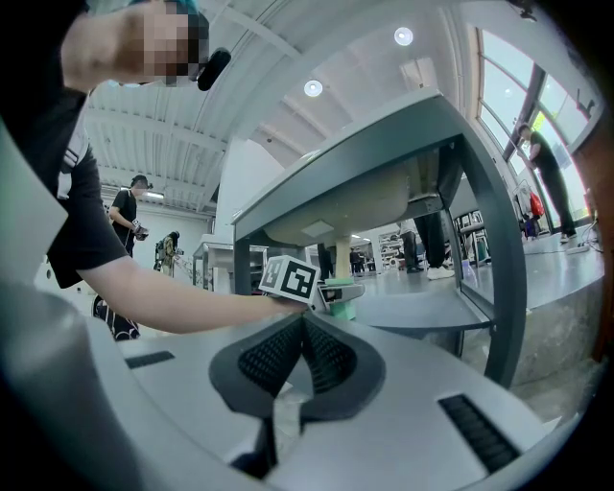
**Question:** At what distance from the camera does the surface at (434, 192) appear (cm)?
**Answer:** Approx. 36.5 cm

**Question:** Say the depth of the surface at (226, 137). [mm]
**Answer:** Approx. 1991 mm

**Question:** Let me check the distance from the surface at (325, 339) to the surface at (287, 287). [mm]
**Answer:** Approx. 149 mm

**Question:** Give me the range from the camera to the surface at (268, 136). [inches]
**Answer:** Approx. 198.1 in

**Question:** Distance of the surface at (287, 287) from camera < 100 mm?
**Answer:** No

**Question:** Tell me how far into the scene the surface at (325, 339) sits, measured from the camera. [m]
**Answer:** Approx. 0.077 m

